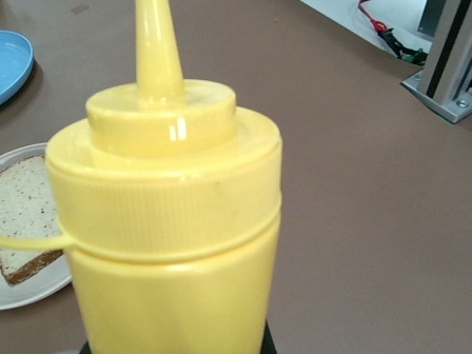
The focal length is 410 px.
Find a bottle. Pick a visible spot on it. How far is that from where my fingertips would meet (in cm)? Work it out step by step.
Where the fingertips would meet: at (187, 335), depth ≈ 16.4 cm
Bottle: at (165, 179), depth ≈ 8.2 cm
Forward = object depth - fingertip depth = 8.2 - 16.4 = -8.2 cm
Right of the fingertips ≈ 0.1 cm
Down from the fingertips ≈ -6.1 cm
Distance = sqrt(forward^2 + right^2 + down^2) = sqrt((-8.2)^2 + 0.1^2 + (-6.1)^2) = 10.2 cm
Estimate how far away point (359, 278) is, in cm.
35.7
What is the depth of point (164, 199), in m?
0.083
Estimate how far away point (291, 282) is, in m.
0.362
